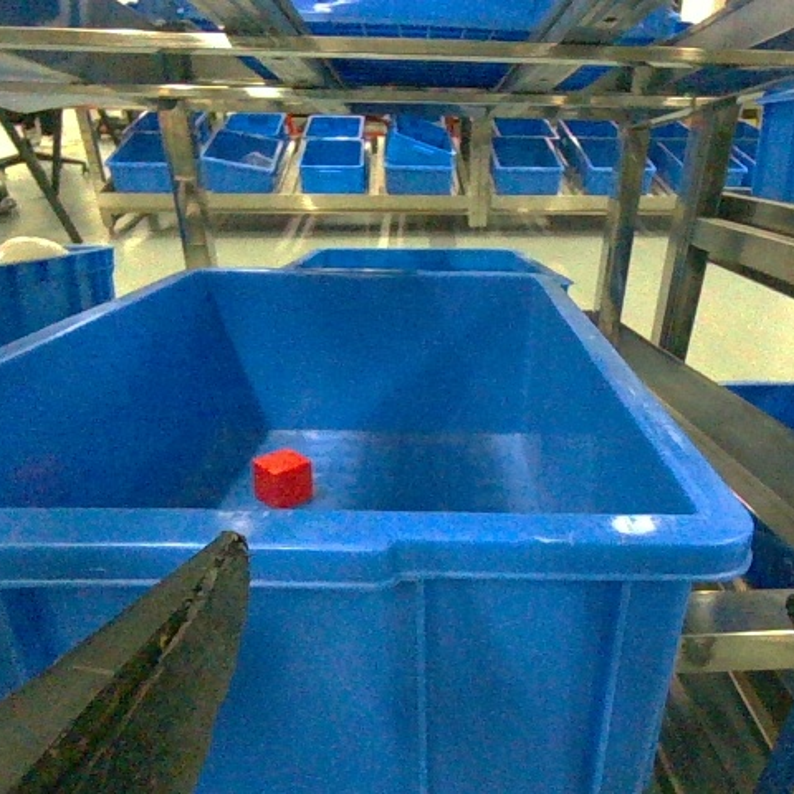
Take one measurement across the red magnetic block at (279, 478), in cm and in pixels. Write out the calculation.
True size ≈ 4.8 cm
Opposite edges: (253, 478), (311, 478)
Apparent size = 311 - 253 = 58 px
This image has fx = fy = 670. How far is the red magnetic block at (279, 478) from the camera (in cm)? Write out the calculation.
Distance from the camera = focal length · true size / apparent size = 670 · 4.8 / 58 = 55.4 cm
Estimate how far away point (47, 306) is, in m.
0.86
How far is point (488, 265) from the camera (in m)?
1.05
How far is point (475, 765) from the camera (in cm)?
25.4
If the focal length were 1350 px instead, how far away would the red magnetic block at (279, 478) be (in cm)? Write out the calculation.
Distance from the camera = focal length · true size / apparent size = 1350 · 4.8 / 58 = 111.7 cm
